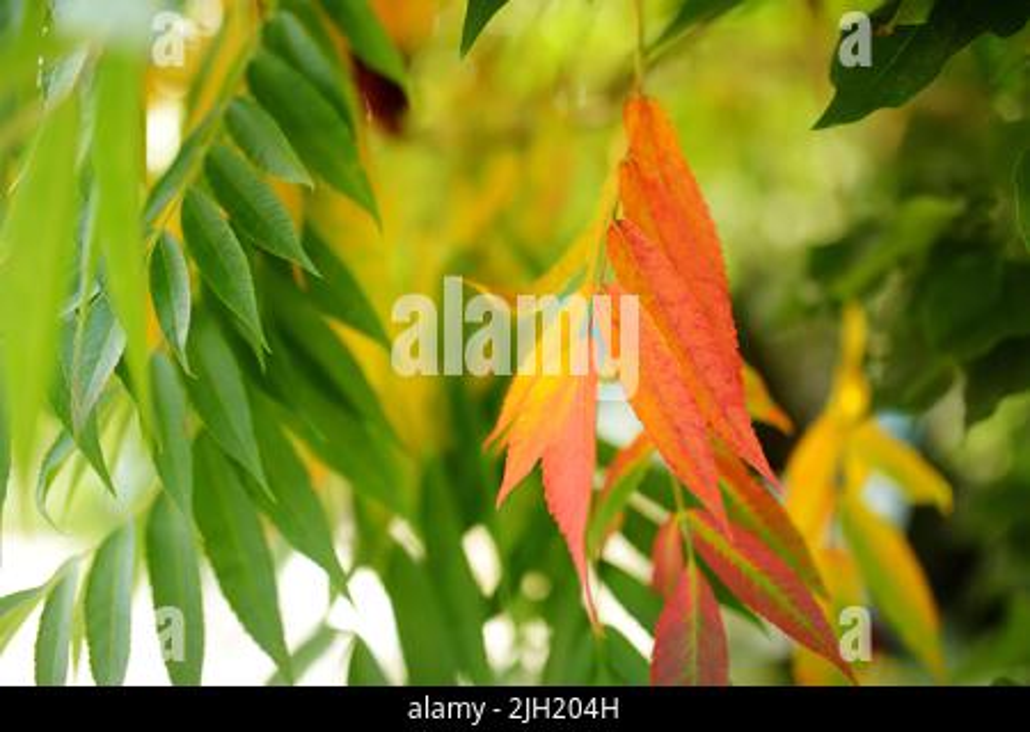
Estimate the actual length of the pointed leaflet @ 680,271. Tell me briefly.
Physically, the pointed leaflet @ 680,271 is about 8.4 cm in length.
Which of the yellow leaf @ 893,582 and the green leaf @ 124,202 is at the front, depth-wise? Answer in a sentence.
Of the yellow leaf @ 893,582 and the green leaf @ 124,202, nearest the camera position is the green leaf.
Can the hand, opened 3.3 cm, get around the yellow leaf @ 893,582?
Yes
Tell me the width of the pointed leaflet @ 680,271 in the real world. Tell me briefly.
The pointed leaflet @ 680,271 is roughly 2.0 cm across.
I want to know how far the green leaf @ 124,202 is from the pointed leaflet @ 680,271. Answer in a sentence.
The green leaf @ 124,202 and the pointed leaflet @ 680,271 sit about 13.1 cm from each other.
